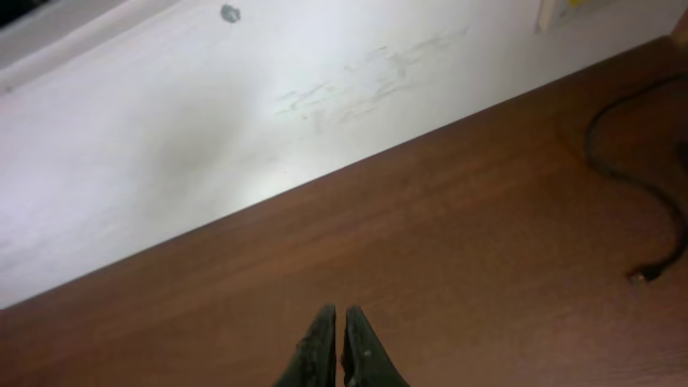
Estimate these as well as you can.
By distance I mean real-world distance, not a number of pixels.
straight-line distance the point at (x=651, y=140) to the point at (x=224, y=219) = 69.5 cm
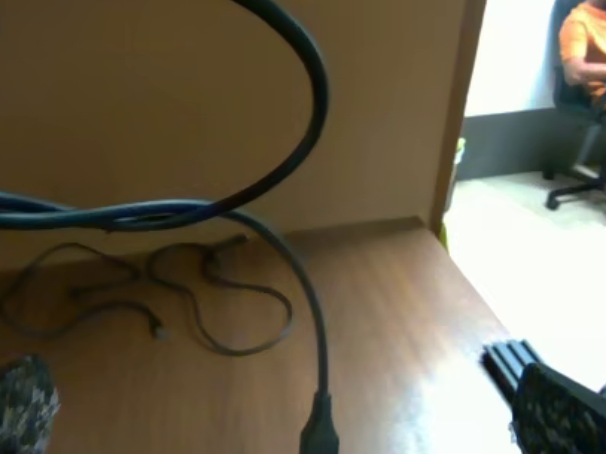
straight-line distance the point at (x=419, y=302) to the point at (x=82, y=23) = 62.9 cm
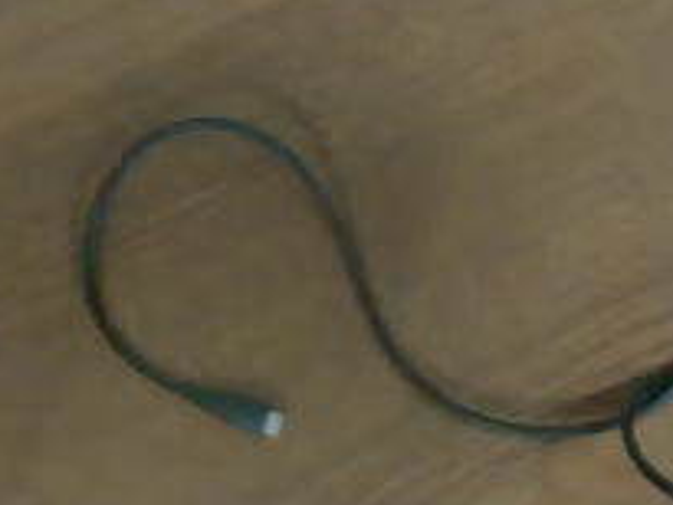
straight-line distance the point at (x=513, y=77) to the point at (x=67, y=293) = 25.8 cm
